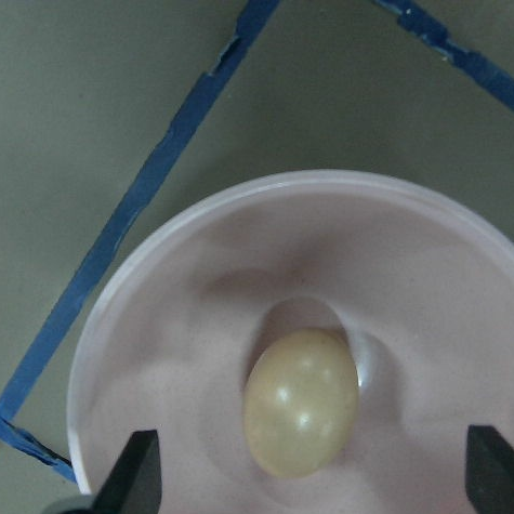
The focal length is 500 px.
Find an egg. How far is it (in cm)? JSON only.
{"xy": [302, 386], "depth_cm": 17.9}
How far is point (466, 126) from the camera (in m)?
0.201
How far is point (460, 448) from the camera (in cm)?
18.3
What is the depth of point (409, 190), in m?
0.139
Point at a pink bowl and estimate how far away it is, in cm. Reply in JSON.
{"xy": [453, 327], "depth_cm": 18.1}
